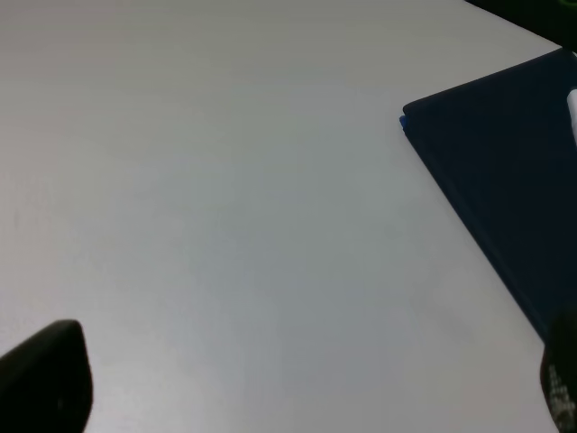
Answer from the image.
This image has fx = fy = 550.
Nearer to camera: the surface at (x=94, y=235), or the surface at (x=311, y=25)? Answer in JSON.
Answer: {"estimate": "surface at (x=94, y=235)"}
What is the depth value of the surface at (x=169, y=63)? Answer in centimetres. Answer in JSON.
Answer: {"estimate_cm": 50.8}
camera to the surface at (x=352, y=24) longer than camera to the surface at (x=136, y=247)? Answer in JSON.
Answer: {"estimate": true}
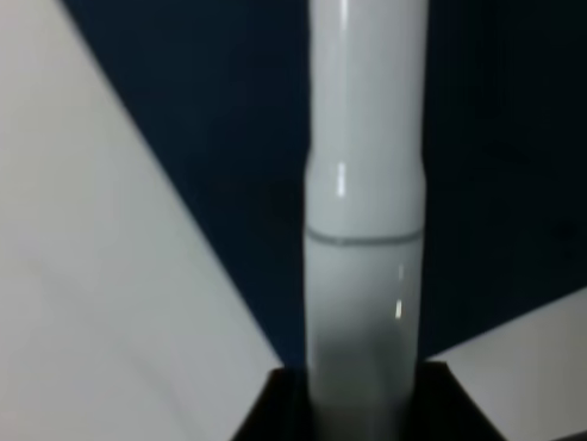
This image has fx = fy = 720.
Nearer to camera: the surface at (x=543, y=311), or the surface at (x=236, y=66)? Answer in JSON.
Answer: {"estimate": "surface at (x=236, y=66)"}
What is the depth value of the surface at (x=500, y=125)? Answer in centimetres. Answer in JSON.
Answer: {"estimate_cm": 22.7}
camera to the surface at (x=82, y=81) longer than camera to the surface at (x=545, y=318)? Answer in JSON.
Answer: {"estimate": false}
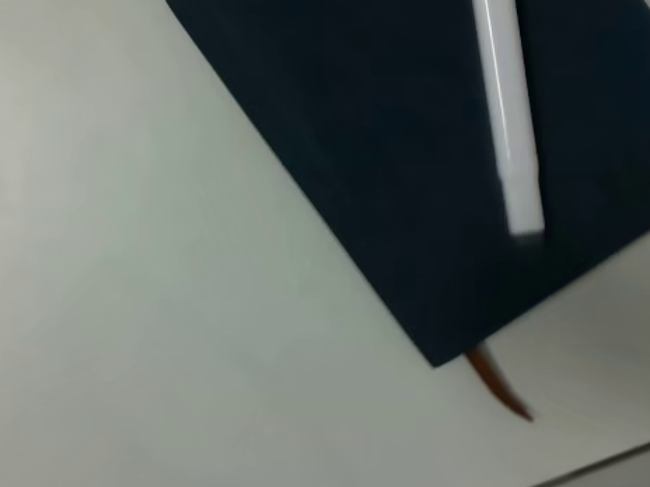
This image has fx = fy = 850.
What is the depth value of the surface at (x=74, y=115)? Answer in centimetres. Answer in JSON.
Answer: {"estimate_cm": 37.5}
